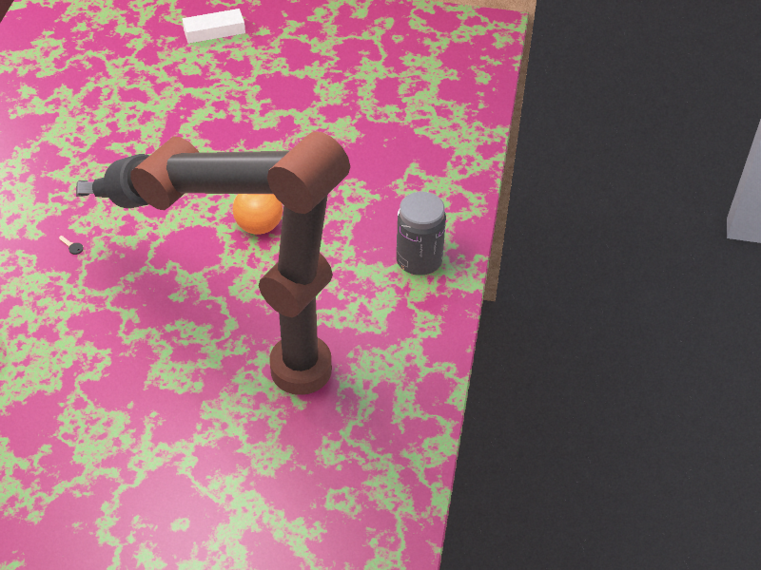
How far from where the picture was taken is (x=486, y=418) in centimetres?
266.1

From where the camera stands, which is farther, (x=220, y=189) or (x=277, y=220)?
(x=277, y=220)

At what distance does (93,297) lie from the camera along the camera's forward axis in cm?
178.8

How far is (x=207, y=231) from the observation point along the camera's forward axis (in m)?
1.874

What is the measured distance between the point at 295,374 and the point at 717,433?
1.311 meters

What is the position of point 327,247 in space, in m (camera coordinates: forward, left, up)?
(1.857, 0.080, 0.057)

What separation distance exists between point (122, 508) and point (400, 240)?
0.547 metres

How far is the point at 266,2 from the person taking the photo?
88.08 inches

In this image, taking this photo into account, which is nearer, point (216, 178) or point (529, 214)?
point (216, 178)

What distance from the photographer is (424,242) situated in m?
1.761

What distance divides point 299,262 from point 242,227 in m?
0.384

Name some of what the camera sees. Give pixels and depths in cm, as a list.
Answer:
- block (213, 26): 215.1 cm

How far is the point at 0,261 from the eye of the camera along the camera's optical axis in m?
1.829

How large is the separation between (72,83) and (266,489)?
876 millimetres

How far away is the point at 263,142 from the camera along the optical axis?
2.002 m

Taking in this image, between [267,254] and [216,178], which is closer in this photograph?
[216,178]

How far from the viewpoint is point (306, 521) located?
5.114 ft

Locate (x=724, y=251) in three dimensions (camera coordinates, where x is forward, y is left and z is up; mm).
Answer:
(2982, -838, 82)
